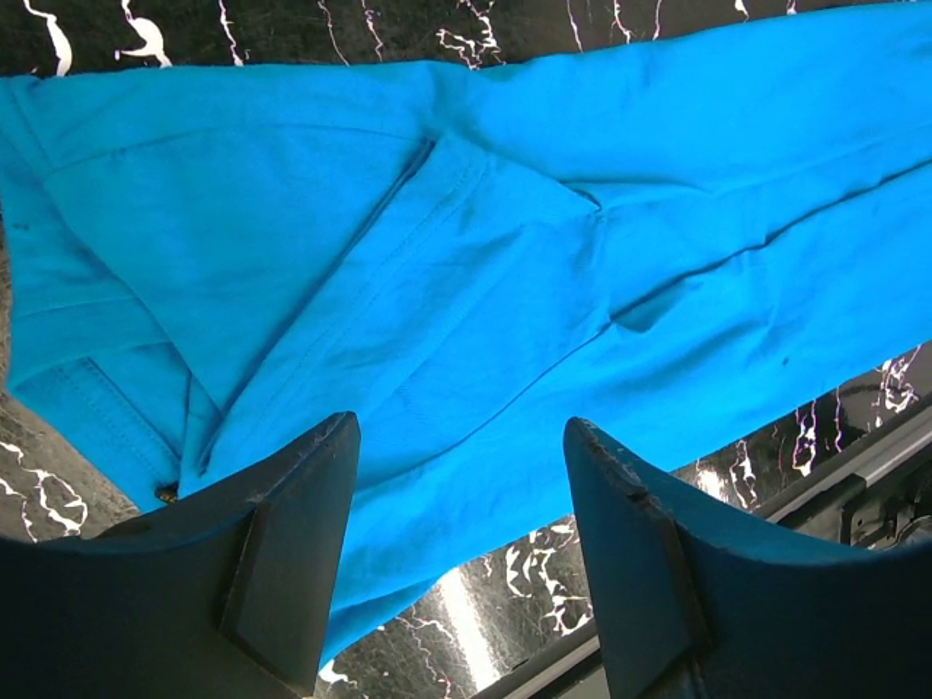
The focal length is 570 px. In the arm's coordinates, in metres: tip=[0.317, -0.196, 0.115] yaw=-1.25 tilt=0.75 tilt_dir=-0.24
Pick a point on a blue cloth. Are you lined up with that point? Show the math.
Blue cloth: at (658, 241)
Going straight down, the gripper lands at: (362, 352)
Error right in the picture ≈ 0.157 m
Error up in the picture ≈ 0.042 m
Picture right, in the arm's axes = (cos(yaw), sin(yaw)) = (cos(-1.25), sin(-1.25)) = (0.315, -0.949)
Picture up, in the arm's axes = (-sin(yaw), cos(yaw)) = (0.949, 0.315)
Move = error right * picture right + error up * picture up = 0.157 * (0.315, -0.949) + 0.042 * (0.949, 0.315) = (0.089, -0.136) m
Goal = tip + move = (0.317, -0.196) + (0.089, -0.136) = (0.406, -0.332) m
Distance to move = sqrt(0.089^2 + (-0.136)^2) = 0.163 m
Lined up (within 0.02 m)? 0.163 >= 0.02, so no
